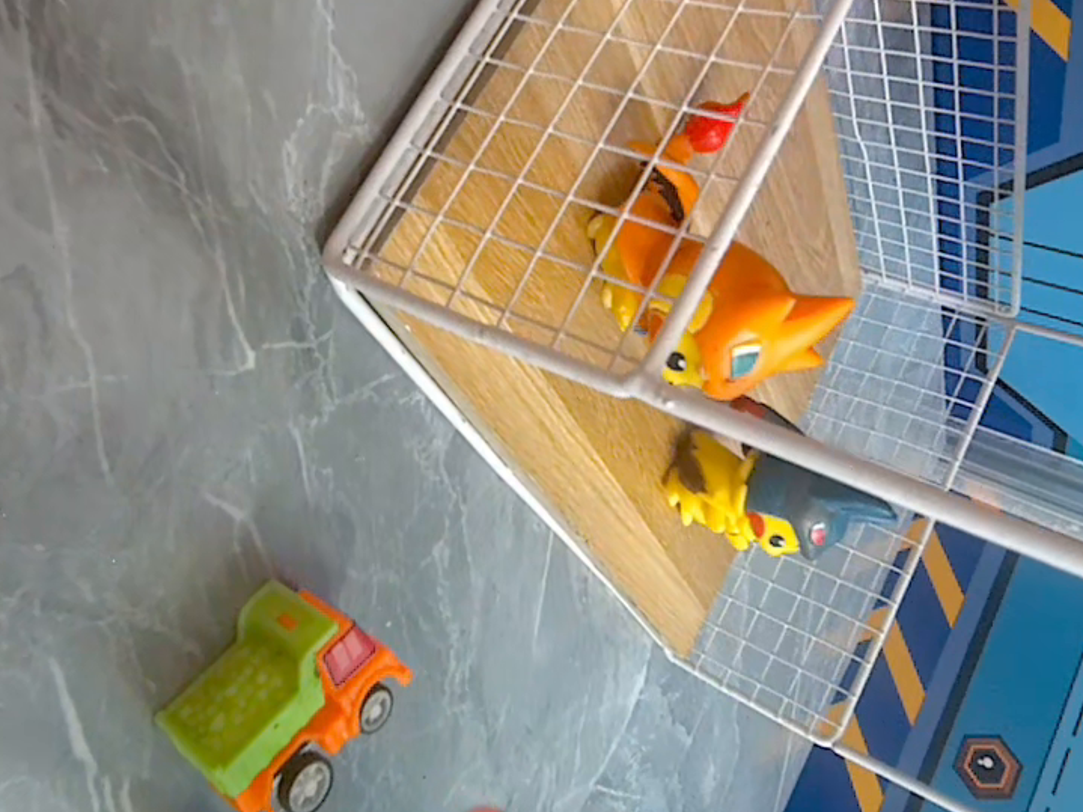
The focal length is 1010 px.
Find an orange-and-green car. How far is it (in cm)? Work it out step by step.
Location: (297, 689)
Opposite edges: (220, 657), (339, 751)
Apparent size = sqrt((339 - 220)^2 + (751 - 657)^2) = 152 px
True size ≈ 3.3 cm
Depth = focal length * true size / apparent size = 1010 * 3.3 / 152 = 21.9 cm
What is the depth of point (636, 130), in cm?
29.0
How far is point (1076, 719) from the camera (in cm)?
76.8
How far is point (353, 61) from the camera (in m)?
0.216
